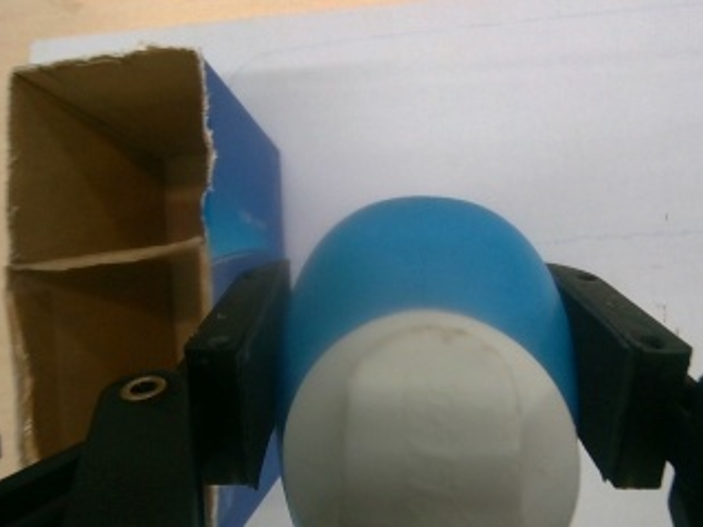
From the camera, how far is the blue bottle at x=418, y=264? Measure in inches. Answer: about 3.2in
Is the surface at x=315, y=304 more than 7in from where the picture was taken? Answer: no
Give me the direct distance from the blue bottle at x=418, y=264 to the surface at x=523, y=380. Measure in inches. Answer: about 1.0in
Say whether the surface at x=378, y=284 is located less than 1.3in from the camera that shot this. Answer: no
Give an estimate of the distance between the surface at x=378, y=284 and the surface at x=315, y=304. Measure in inches. Answer: about 0.5in
22in — is the surface at x=517, y=36 closer than that to the camera? Answer: yes
